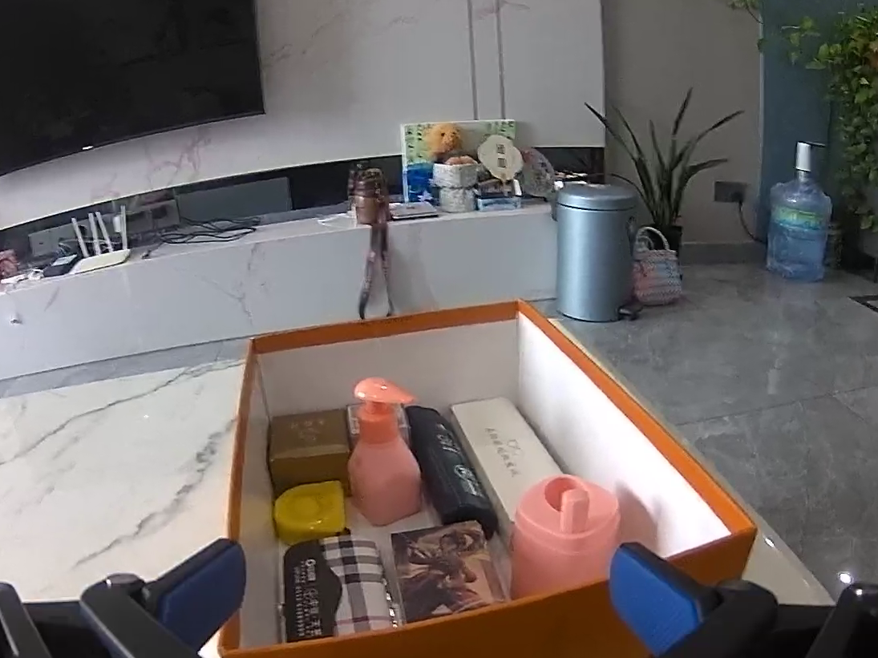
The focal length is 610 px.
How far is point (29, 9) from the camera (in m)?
1.293
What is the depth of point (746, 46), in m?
1.802
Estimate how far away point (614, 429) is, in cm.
33.0
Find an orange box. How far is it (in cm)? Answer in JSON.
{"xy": [489, 645], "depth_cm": 20.8}
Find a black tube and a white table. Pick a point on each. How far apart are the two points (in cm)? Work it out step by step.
Black tube: pixel (451, 475), depth ≈ 39.8 cm
White table: pixel (38, 458), depth ≈ 51.2 cm
Offset across the image ≈ 40.4 cm
Depth offset = 51.2 − 39.8 = 11.4 cm
Straight-line distance = √(offset across the image² + depth offset²) = √(40.4² + 11.4²) = 42.0 cm
